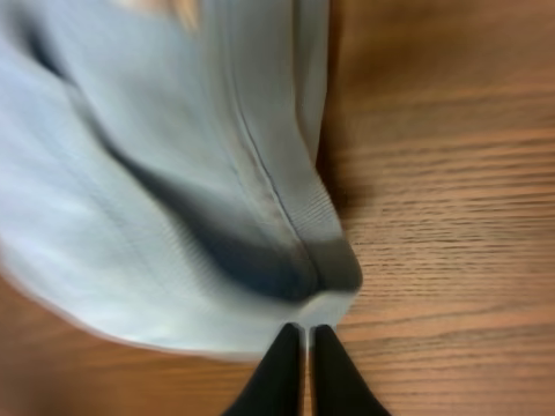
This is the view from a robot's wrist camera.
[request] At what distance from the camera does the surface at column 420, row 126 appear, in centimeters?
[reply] I'd say 12.8 centimeters.
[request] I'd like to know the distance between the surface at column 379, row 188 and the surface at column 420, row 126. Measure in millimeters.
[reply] Looks like 29 millimeters.
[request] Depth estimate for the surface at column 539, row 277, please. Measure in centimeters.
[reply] It's roughly 14.2 centimeters from the lens.
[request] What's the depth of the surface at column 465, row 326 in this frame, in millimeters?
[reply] Its depth is about 164 millimeters.
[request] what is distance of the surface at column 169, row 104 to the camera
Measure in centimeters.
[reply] Approximately 14.6 centimeters.
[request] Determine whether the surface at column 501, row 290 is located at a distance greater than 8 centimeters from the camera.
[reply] yes
